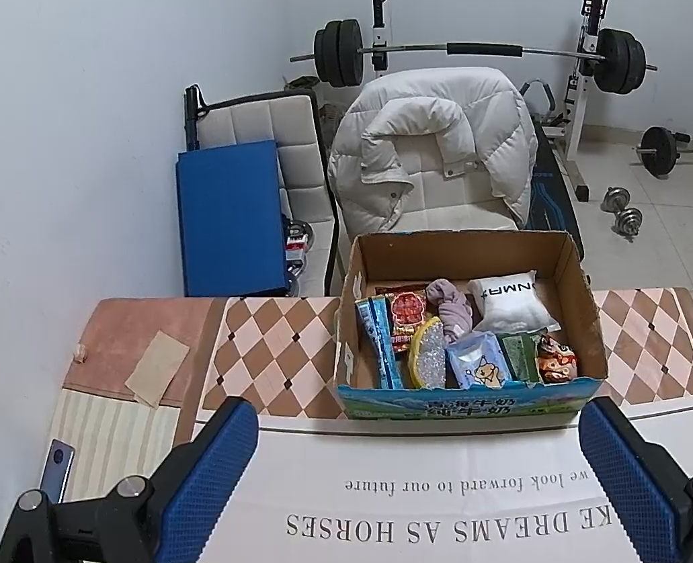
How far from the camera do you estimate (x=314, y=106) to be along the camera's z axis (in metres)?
1.083

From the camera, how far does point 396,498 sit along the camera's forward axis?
19.08 inches

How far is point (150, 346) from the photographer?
0.716m

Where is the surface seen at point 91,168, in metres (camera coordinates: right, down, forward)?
(-0.576, -0.243, 0.766)

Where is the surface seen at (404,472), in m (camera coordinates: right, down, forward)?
(0.071, 0.256, 0.506)

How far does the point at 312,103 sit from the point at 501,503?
1043 millimetres

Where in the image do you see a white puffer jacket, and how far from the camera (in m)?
(505, 130), 1.040 m

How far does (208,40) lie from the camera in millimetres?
1157

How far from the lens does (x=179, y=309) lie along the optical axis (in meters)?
0.761

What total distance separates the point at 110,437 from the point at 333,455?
1.342 ft

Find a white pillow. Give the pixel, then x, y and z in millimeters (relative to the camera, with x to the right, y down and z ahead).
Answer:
(511,302), at (238, 31, 564)

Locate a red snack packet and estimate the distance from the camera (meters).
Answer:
(409,319), 0.605 meters

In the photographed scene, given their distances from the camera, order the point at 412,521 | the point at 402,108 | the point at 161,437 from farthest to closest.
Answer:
the point at 402,108, the point at 161,437, the point at 412,521

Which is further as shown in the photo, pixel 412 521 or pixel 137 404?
pixel 137 404

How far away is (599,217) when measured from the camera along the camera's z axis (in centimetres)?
168.4

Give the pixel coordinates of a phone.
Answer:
(58,470)

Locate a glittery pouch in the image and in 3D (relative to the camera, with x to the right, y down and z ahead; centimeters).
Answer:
(427,359), at (10.9, 10.7, 54.6)

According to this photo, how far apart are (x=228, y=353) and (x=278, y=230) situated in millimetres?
519

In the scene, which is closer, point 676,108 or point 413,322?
point 413,322

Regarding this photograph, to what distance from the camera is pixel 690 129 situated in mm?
1839

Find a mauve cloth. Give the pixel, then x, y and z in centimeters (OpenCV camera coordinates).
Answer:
[454, 306], at (16.2, 3.7, 60.4)

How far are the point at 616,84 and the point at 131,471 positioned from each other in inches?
84.87

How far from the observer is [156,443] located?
1.934 ft
